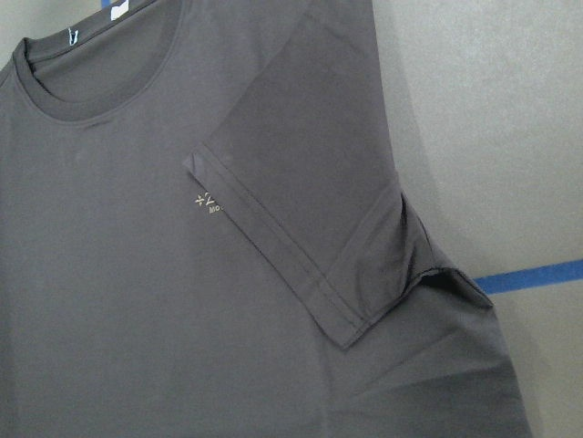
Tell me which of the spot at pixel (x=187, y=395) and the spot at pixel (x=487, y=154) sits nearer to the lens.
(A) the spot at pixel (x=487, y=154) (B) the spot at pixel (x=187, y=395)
A

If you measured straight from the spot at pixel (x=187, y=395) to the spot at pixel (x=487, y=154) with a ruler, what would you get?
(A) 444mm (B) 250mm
B

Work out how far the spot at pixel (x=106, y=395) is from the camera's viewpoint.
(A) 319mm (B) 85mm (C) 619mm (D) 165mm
A

